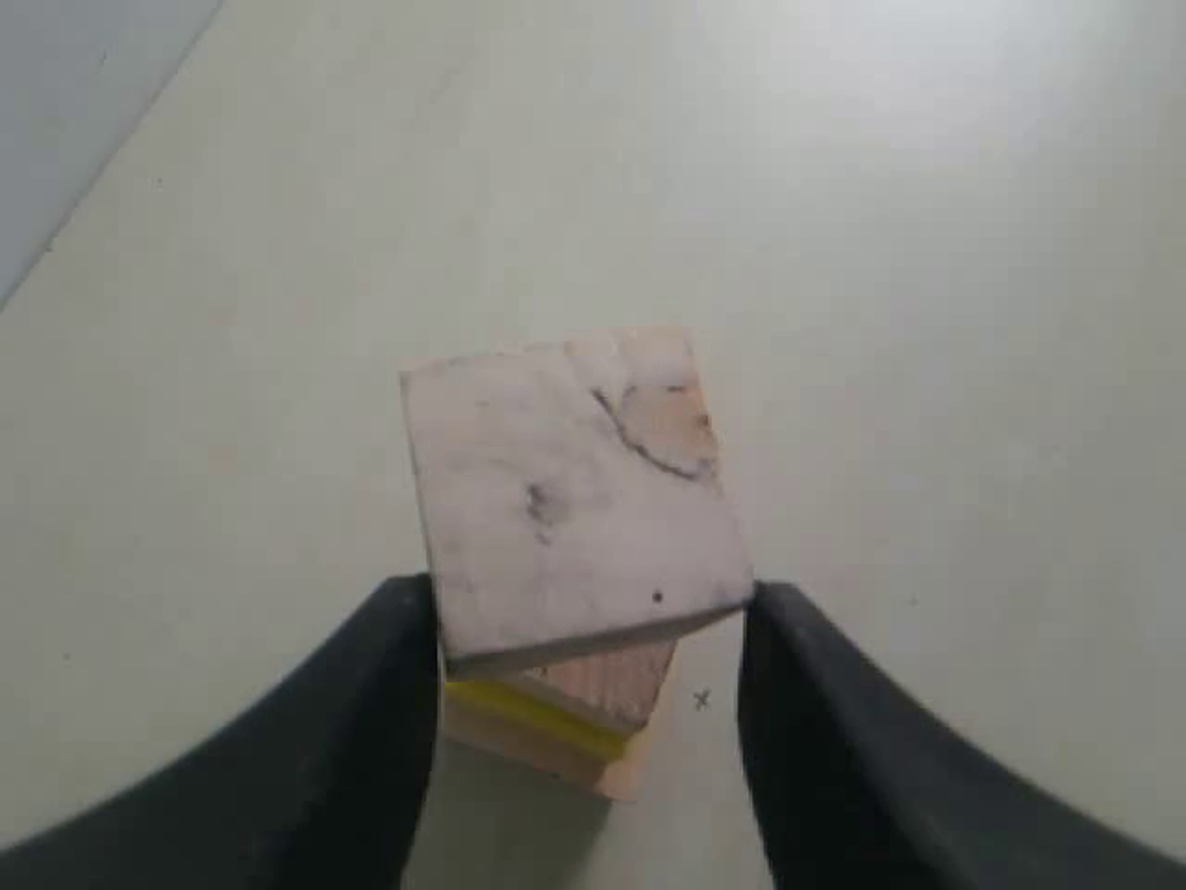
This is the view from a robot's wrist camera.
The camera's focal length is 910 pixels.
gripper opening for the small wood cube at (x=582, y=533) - 3.7 centimetres
